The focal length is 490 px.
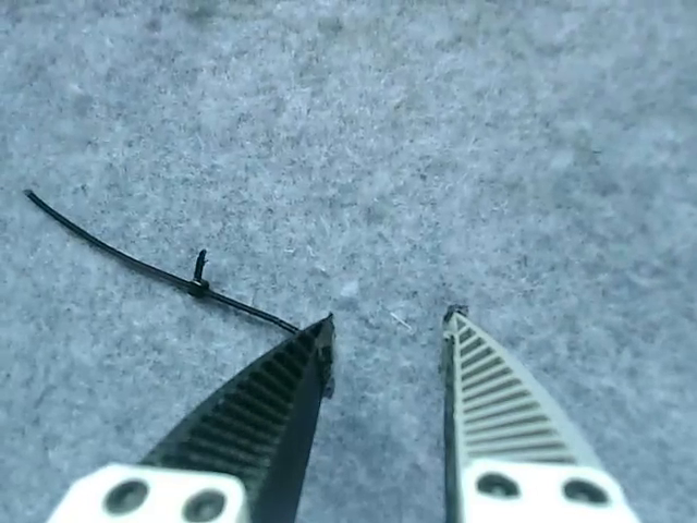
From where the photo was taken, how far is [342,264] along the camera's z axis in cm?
13.8

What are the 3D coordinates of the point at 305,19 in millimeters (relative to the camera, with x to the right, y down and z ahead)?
(-12, -73, 147)

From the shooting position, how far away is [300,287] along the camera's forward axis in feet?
0.462

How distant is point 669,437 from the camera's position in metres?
0.114

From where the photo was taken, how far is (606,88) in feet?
0.405

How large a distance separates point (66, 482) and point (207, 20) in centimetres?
15.2

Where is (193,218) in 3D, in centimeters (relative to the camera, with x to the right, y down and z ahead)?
(-4.8, -1.4, 15.2)

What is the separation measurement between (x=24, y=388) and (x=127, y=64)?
112mm

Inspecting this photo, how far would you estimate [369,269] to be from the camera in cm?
13.6

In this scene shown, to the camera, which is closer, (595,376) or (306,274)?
(595,376)

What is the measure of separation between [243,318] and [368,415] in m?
0.046

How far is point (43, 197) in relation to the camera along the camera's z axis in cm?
16.7

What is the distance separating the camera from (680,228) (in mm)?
117

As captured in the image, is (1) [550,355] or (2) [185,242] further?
(2) [185,242]

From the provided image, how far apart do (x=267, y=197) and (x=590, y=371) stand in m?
0.098

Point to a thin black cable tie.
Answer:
(163, 272)

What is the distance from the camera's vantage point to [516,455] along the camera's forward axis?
0.274ft
